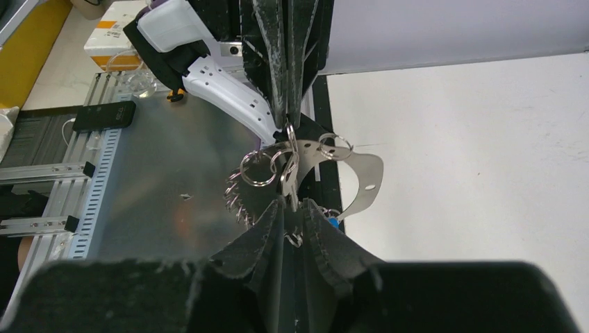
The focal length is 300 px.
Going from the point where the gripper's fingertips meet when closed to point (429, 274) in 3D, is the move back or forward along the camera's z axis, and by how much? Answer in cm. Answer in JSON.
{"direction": "back", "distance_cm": 11.7}

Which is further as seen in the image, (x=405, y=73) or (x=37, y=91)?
(x=37, y=91)

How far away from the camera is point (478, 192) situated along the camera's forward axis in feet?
1.855

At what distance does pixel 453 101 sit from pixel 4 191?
1027 millimetres

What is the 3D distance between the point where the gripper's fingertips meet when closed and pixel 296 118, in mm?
51

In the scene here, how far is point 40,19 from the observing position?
200.0 cm

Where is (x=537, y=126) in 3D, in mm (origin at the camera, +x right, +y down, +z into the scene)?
(506, -89, 619)

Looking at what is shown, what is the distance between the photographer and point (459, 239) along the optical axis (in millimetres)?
529

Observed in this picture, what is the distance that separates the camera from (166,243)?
573 millimetres

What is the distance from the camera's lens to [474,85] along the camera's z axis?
2.243ft

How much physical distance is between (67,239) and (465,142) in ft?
2.728

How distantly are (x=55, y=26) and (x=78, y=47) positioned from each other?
0.277m

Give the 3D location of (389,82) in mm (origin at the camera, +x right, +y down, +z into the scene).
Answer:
(224, -204, 709)

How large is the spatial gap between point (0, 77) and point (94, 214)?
1822 mm

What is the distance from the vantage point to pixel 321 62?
228 millimetres

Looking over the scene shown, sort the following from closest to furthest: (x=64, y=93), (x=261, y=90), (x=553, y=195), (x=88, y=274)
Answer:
(x=88, y=274) → (x=261, y=90) → (x=553, y=195) → (x=64, y=93)

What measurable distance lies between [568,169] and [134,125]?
928 mm

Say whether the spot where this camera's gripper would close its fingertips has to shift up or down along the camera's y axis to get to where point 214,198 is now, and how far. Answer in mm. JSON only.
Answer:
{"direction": "down", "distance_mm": 43}

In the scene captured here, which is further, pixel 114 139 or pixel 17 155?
pixel 17 155

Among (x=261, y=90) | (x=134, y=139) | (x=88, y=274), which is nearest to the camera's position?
(x=88, y=274)

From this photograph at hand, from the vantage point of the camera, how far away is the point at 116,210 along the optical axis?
0.615m

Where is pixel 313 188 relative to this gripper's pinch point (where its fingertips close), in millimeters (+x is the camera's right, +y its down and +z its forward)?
(38, 21, 447)

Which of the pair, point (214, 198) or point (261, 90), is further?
point (214, 198)

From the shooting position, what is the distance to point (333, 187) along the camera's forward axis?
600 mm

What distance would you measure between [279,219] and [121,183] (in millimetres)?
639

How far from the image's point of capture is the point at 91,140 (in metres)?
0.705

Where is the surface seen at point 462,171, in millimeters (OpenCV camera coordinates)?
(330, 5, 588)
